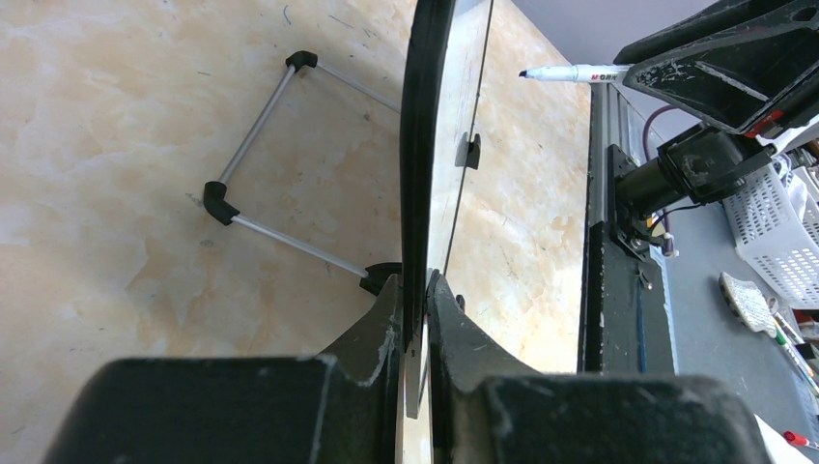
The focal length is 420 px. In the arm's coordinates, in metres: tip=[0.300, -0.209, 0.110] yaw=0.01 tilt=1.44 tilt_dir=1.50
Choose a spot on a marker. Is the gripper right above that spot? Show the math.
Marker: at (601, 77)
Spot straight below the gripper: (316, 354)
Gap right in the image ≈ 0.098 m
Gap up in the image ≈ 0.136 m
Image right, in the arm's axes = (cos(yaw), sin(yaw)) = (cos(0.01), sin(0.01)) = (1.000, 0.010)
Image up, in the arm's axes = (-sin(yaw), cos(yaw)) = (-0.010, 1.000)
Move = gap right × image right + gap up × image up = 0.098 × (1.000, 0.010) + 0.136 × (-0.010, 1.000) = (0.097, 0.137) m
Target = tip + move = (0.300, -0.209) + (0.097, 0.137) = (0.397, -0.072) m
Distance to move = √(0.097² + 0.137²) = 0.168 m
Lined up (within 0.02 m)? 0.168 ≥ 0.02, so no
